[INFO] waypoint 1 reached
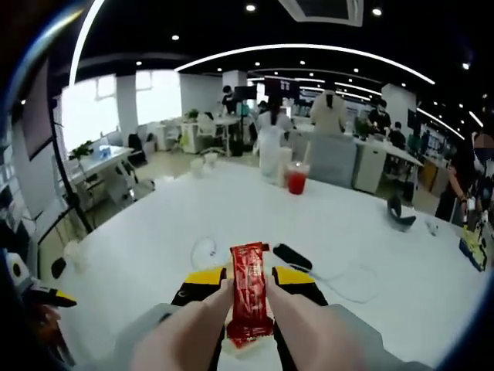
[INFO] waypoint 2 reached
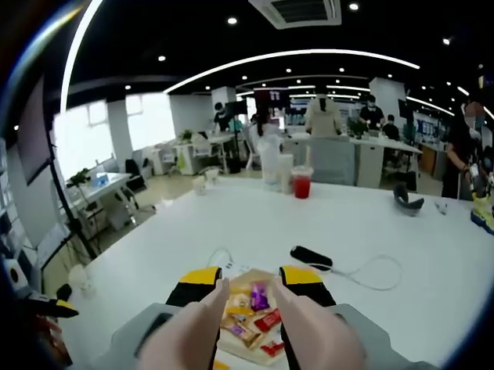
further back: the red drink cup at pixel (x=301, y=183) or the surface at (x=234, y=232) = The red drink cup at pixel (x=301, y=183)
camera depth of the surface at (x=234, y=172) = 3538 millimeters
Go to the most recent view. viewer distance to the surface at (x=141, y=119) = 4026 millimeters
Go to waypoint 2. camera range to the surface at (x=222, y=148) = 3546 millimeters
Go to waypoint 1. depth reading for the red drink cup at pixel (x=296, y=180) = 651 millimeters
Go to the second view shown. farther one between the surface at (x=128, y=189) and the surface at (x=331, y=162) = The surface at (x=128, y=189)
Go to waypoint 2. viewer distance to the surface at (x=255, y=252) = 435 millimeters
